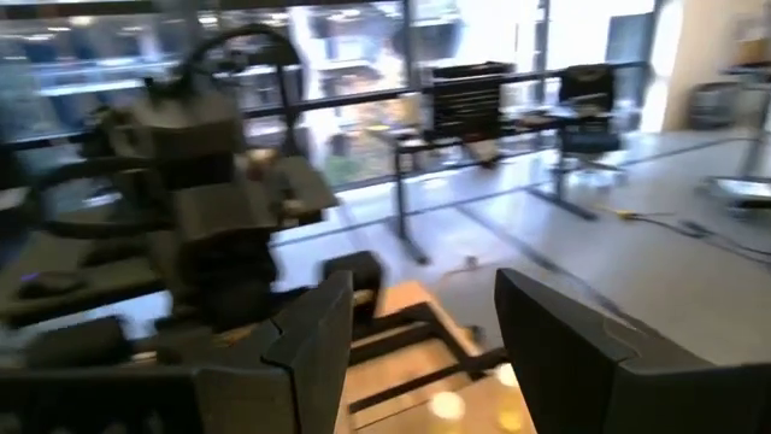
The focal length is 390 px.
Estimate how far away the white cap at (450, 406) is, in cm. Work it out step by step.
True size ≈ 2.9 cm
Opposite edges: (429, 406), (464, 406)
Apparent size = 464 - 429 = 35 px
Depth = focal length · true size / apparent size = 390 · 2.9 / 35 = 32.3 cm
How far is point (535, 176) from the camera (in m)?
3.858
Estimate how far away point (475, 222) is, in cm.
305.1
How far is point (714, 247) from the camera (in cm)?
243.2
